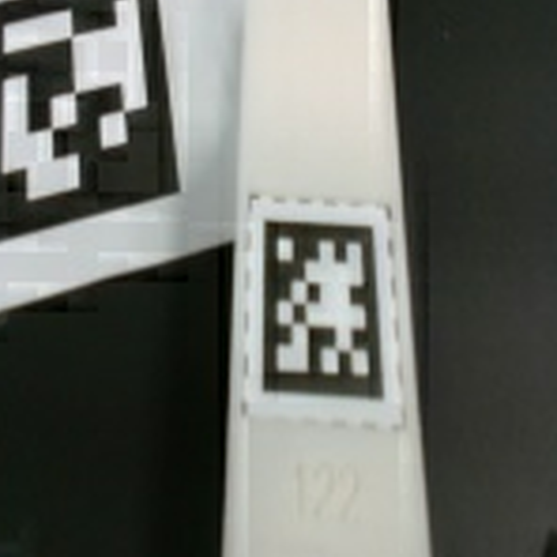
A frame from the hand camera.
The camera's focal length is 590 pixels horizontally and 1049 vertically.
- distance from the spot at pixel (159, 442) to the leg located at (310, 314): 0.042 m.
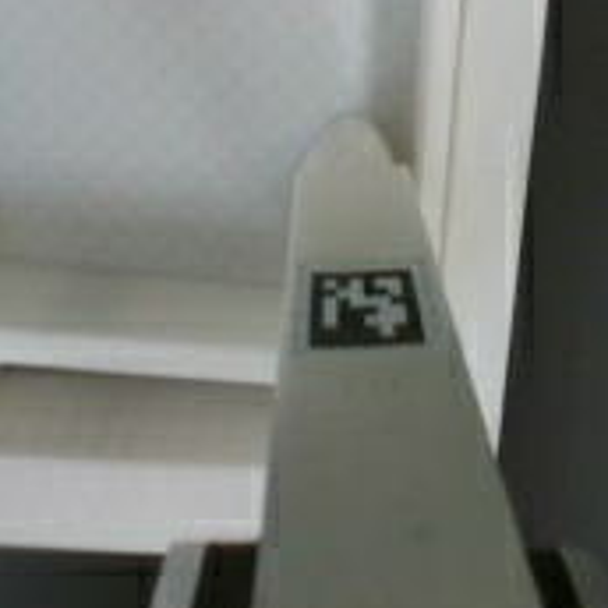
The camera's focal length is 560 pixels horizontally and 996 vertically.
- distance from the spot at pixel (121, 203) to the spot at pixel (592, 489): 0.186 m.
